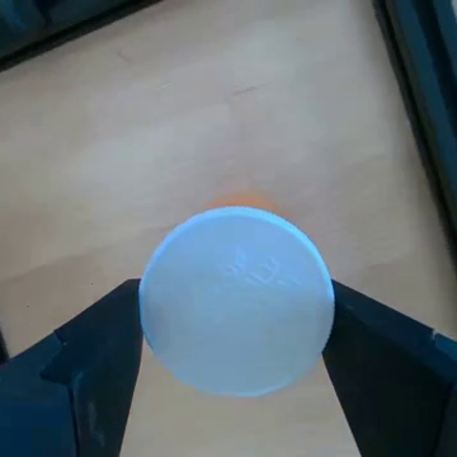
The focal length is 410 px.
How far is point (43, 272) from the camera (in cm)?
20.5
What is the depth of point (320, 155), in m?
0.18
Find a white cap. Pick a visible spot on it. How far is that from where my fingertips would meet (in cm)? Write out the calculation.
Where the fingertips would meet: at (233, 295), depth ≈ 10.9 cm
White cap: at (235, 301), depth ≈ 9.2 cm
Forward = object depth − fingertip depth = 9.2 − 10.9 = -1.7 cm
Right of the fingertips ≈ -0.1 cm
Down from the fingertips ≈ -0.2 cm
Total distance = √(forward² + right² + down²) = √((-1.7)² + (-0.1)² + (-0.2)²) = 1.7 cm
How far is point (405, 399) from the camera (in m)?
0.07
